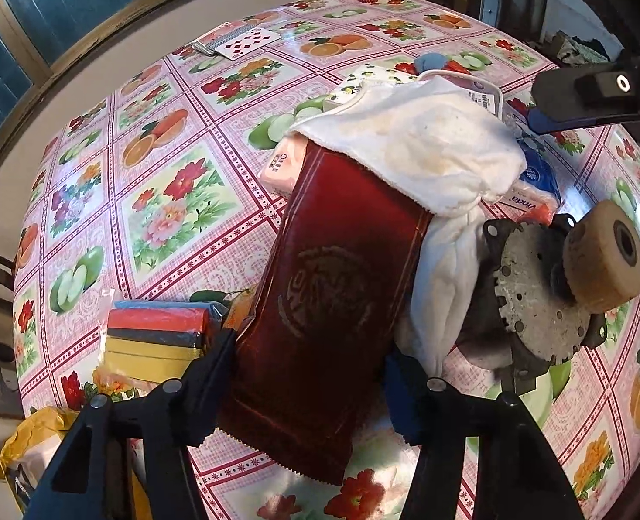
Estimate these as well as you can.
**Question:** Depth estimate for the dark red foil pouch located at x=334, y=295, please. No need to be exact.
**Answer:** 102 millimetres

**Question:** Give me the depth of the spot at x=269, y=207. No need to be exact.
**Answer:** 167 millimetres

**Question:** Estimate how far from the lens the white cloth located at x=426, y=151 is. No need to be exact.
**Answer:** 98 millimetres

